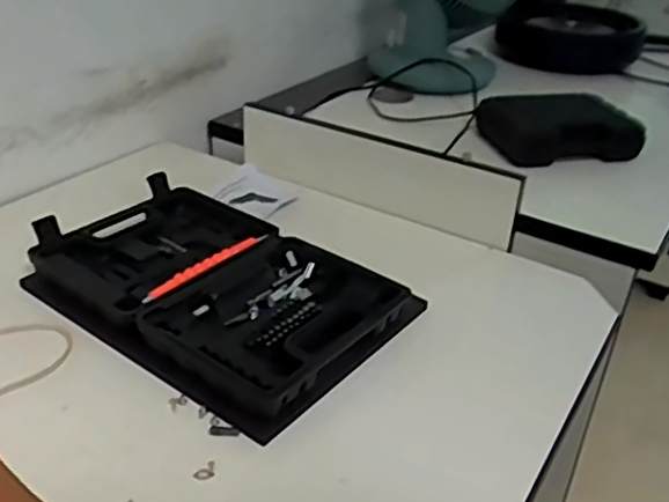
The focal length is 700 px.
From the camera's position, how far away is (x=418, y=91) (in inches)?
51.67

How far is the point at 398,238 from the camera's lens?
90.0 centimetres

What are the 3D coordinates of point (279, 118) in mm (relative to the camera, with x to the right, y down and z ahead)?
(-73, -176, 928)

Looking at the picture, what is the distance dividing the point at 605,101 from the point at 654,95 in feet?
0.796

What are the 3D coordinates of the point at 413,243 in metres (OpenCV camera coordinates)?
(0.101, -0.010, 0.889)

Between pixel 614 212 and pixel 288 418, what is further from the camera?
pixel 614 212

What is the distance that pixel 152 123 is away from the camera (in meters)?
1.050

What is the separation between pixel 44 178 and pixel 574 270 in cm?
69.6

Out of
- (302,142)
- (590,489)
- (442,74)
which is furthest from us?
(590,489)

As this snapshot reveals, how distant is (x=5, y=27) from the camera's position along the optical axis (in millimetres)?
891

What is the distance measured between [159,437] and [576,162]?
765mm

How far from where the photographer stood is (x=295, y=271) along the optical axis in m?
0.723

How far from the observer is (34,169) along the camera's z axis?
0.913m

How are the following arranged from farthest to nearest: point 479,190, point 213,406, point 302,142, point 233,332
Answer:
point 302,142, point 479,190, point 233,332, point 213,406

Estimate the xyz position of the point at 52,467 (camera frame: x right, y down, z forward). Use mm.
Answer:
(-207, 159, 510)

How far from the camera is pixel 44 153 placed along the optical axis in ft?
2.990

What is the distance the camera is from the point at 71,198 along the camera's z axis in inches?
35.13

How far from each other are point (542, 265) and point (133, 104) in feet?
1.979

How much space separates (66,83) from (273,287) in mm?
462

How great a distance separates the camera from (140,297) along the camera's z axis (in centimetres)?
66.3

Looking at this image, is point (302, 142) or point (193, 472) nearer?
point (193, 472)

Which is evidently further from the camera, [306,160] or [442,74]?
[442,74]

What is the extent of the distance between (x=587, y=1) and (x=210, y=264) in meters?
1.452
